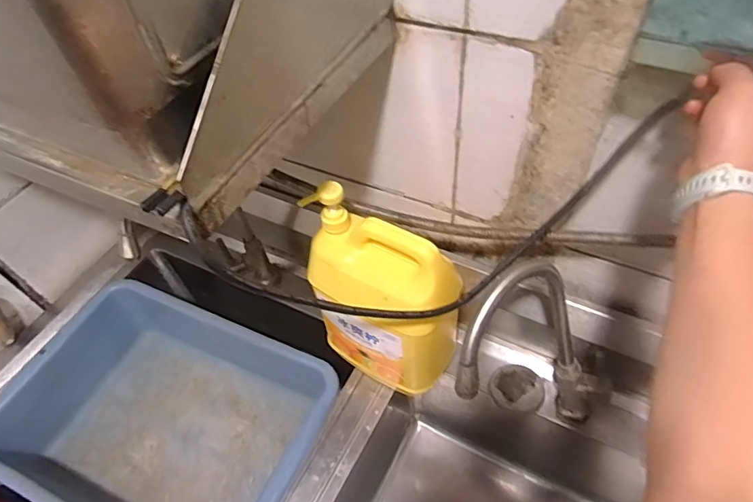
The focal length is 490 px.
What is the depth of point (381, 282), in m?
0.598
